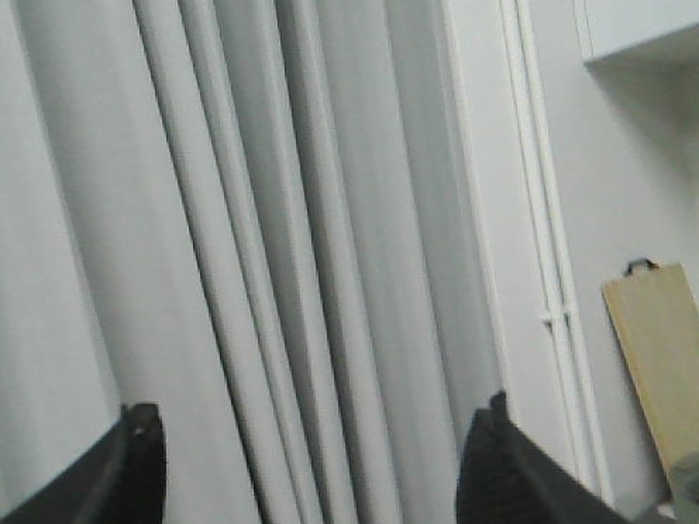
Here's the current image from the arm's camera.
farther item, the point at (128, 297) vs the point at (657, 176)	the point at (657, 176)
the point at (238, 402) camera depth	74.6 centimeters
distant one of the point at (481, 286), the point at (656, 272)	the point at (656, 272)
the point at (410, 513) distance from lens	90.3 centimeters
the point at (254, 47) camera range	79.3 centimeters
